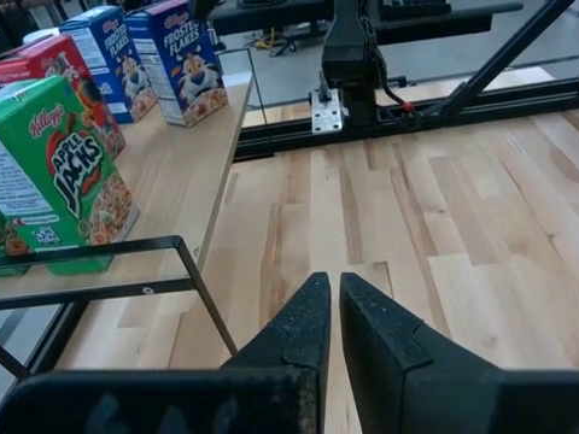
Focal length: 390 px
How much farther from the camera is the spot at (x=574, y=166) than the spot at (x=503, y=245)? The gap is 75 mm.
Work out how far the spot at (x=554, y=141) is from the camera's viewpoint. 547 mm, roughly.
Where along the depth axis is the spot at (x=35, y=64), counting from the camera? That's 337 mm.
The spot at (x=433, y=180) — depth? The depth is 531 mm.
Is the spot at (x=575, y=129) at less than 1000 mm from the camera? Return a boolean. true
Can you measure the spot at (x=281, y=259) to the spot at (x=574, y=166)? Around 401 mm, point to point.
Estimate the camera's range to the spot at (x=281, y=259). Its depth is about 471 mm.
